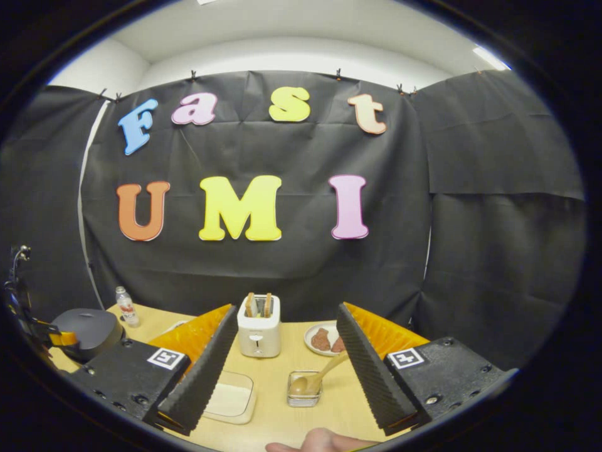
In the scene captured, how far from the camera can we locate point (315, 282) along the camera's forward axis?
0.838 meters

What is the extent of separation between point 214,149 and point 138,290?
859 millimetres

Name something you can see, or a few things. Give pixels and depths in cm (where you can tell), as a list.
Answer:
- spoon (320, 373): 32.1 cm
- toaster (259, 326): 47.1 cm
- cooker (85, 329)

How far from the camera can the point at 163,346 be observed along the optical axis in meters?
0.067

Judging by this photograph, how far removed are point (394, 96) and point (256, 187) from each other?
1110 millimetres

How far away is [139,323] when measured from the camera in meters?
0.496

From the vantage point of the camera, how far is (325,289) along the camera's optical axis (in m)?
0.844

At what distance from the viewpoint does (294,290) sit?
826mm

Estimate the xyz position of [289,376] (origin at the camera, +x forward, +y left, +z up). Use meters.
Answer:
(0.397, 0.020, -0.460)

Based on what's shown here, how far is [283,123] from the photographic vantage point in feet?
2.748

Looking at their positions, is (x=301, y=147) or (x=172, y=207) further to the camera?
(x=301, y=147)

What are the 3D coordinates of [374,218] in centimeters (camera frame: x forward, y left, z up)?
(88.2, -33.8, 4.1)

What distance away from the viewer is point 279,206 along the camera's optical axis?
2.750 feet

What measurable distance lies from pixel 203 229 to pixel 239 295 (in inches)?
14.12

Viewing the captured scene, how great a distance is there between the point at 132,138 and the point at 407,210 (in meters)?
1.444

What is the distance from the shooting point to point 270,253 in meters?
0.821

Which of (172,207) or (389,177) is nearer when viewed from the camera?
(172,207)
